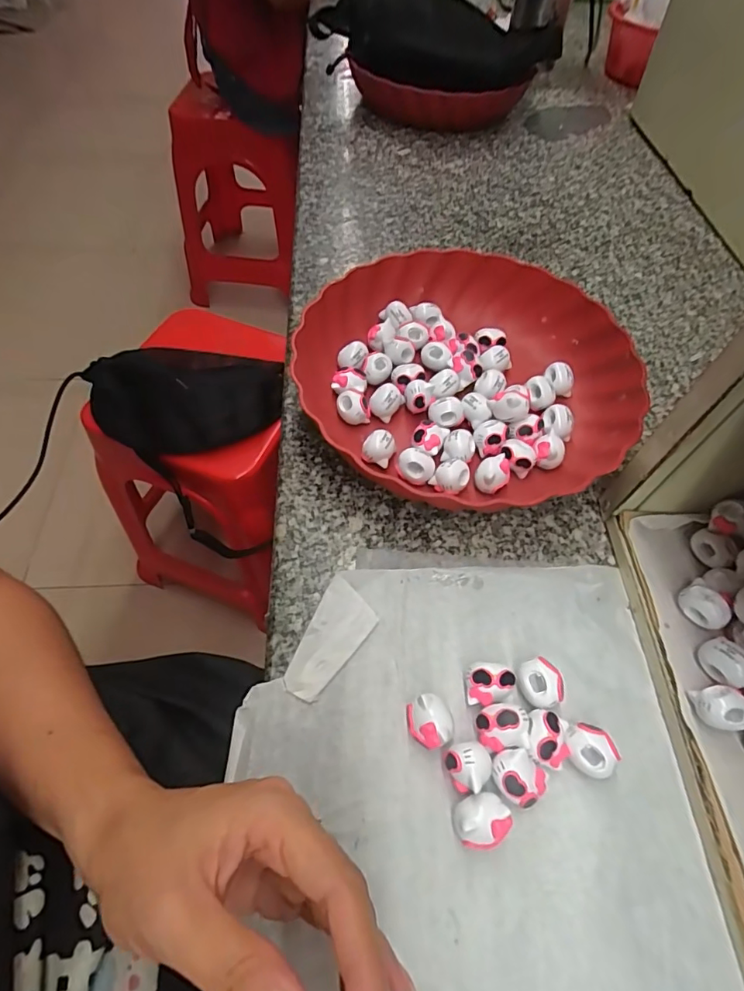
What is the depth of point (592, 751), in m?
0.24
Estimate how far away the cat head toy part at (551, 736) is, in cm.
25.2
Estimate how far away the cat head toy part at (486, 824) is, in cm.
23.3
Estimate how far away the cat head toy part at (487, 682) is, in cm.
26.5
